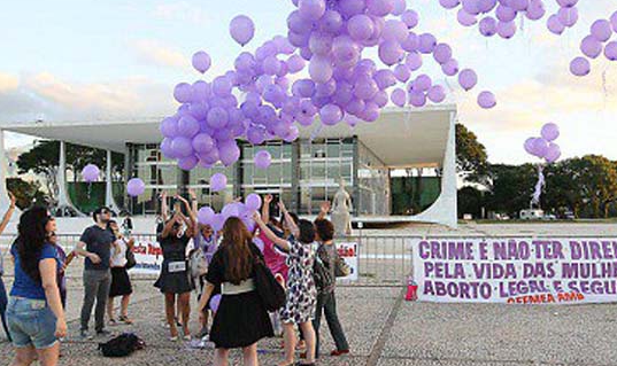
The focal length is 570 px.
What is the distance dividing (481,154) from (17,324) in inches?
2172

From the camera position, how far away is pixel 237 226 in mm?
4563

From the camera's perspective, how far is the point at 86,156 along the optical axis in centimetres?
4686

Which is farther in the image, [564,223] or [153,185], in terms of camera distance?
[564,223]

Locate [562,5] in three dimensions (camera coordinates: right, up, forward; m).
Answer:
(2.88, 2.02, 6.54)

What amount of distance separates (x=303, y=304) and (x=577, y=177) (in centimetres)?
5580

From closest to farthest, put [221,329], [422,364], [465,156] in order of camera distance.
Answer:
[221,329]
[422,364]
[465,156]

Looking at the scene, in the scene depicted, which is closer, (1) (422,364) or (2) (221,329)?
(2) (221,329)

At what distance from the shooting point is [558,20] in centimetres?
670

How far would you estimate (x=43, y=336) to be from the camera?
3943 millimetres

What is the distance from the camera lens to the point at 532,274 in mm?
9235

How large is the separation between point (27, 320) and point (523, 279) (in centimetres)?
756

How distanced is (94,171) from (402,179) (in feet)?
170

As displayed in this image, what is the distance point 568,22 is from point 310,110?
3154mm

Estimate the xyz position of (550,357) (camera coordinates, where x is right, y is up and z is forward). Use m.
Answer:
(2.41, -1.74, 5.81)

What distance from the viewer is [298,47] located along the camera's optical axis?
252 inches

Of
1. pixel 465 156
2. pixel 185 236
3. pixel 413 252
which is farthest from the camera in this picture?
pixel 465 156

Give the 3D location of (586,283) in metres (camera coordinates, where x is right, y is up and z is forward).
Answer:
(4.37, -1.59, 9.17)

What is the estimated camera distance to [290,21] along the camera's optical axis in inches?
230

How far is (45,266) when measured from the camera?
3892mm

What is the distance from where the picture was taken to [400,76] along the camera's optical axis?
725 cm

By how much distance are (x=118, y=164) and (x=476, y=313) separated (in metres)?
42.3

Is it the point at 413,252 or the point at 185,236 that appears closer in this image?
the point at 185,236
